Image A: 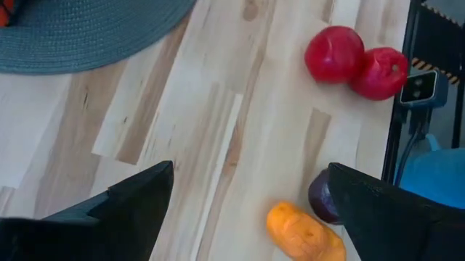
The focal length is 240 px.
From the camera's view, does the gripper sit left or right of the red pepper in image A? left
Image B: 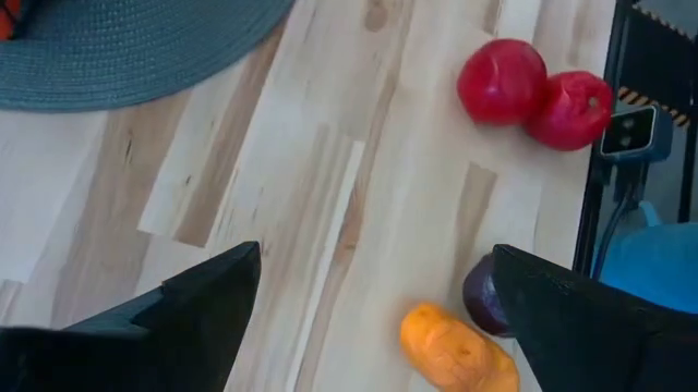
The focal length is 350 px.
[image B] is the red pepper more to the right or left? right
